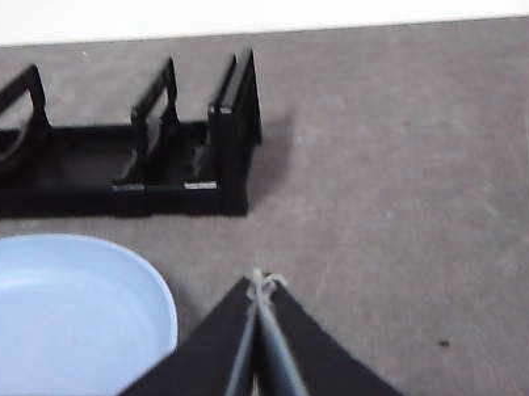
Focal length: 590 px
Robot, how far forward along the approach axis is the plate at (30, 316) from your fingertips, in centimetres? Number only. 16.8
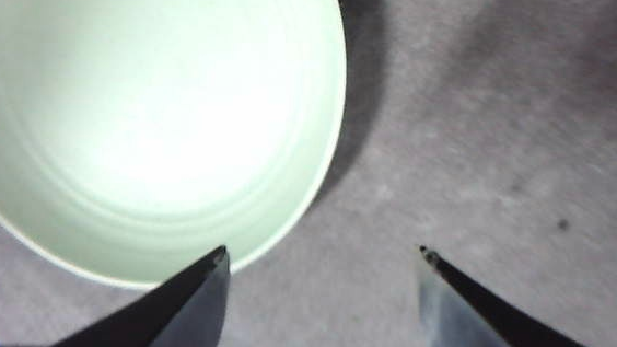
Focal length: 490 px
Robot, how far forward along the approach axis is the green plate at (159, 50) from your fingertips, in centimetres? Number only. 11.6
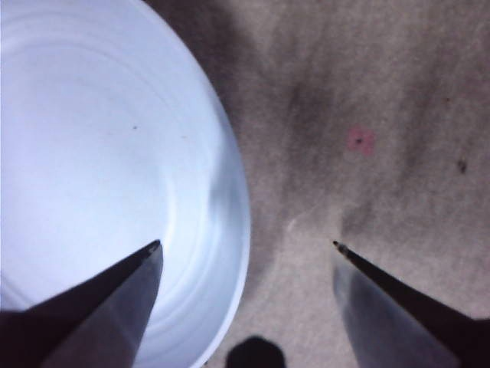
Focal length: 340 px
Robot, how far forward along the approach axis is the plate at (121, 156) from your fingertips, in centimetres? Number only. 5.0
